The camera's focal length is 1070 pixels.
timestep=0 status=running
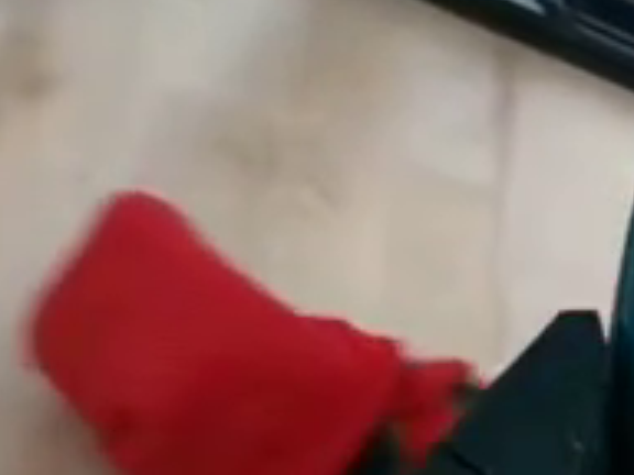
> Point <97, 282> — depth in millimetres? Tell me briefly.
Somewhere near 293 mm.
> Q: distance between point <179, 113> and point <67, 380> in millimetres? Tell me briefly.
Roughly 152 mm in a straight line.
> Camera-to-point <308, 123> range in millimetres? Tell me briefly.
About 441 mm.
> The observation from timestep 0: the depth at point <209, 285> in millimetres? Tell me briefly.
Its depth is about 291 mm.
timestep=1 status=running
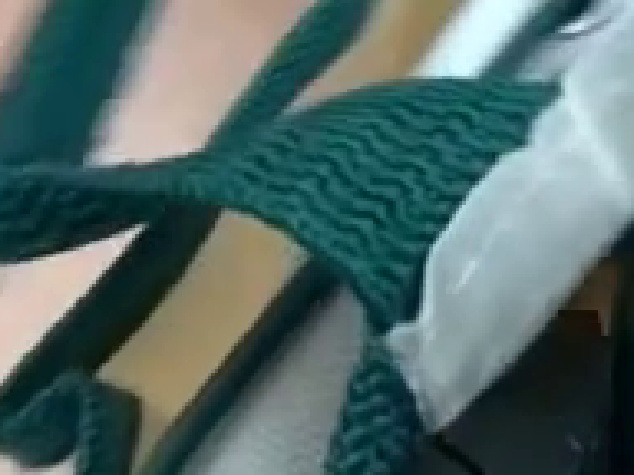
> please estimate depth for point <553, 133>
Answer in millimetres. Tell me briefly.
Somewhere near 85 mm.
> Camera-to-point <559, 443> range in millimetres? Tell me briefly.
The depth is 74 mm.
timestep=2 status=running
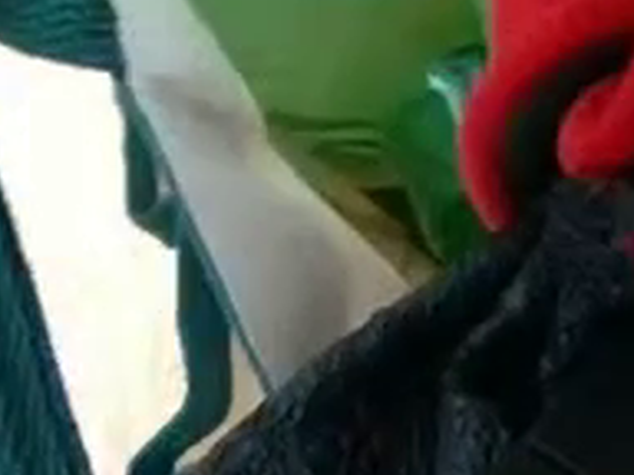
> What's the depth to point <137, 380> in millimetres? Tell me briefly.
I'd say 253 mm.
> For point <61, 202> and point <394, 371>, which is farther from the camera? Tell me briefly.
Point <61, 202>.
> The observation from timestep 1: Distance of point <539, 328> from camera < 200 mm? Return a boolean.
True
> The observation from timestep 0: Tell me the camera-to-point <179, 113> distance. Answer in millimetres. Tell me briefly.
Estimated at 418 mm.
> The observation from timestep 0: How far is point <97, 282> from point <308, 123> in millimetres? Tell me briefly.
I'd say 167 mm.
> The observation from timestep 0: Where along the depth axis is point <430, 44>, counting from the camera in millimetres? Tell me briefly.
The camera is 507 mm from point <430, 44>.
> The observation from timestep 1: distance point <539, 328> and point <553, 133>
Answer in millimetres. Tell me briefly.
Around 16 mm.
